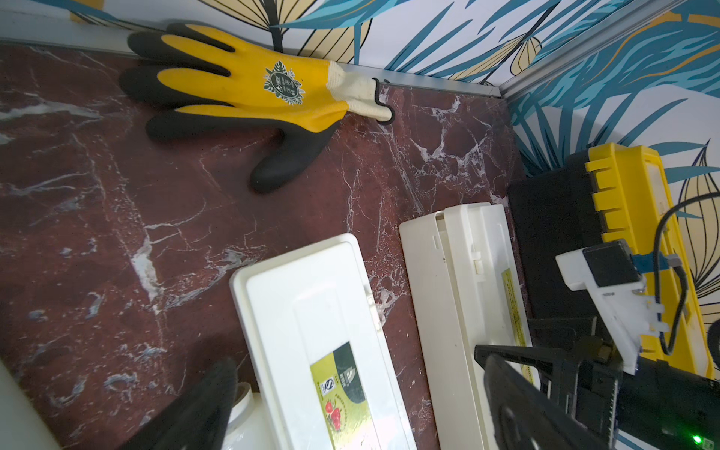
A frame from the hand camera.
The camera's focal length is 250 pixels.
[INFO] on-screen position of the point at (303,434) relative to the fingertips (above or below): below
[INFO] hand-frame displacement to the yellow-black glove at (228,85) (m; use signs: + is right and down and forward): [-0.113, -0.090, 0.184]
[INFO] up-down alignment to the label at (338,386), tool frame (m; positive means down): 0.072
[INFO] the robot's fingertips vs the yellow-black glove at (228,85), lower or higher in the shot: lower
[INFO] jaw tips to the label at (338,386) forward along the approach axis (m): 0.038
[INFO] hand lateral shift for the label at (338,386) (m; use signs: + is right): -0.013
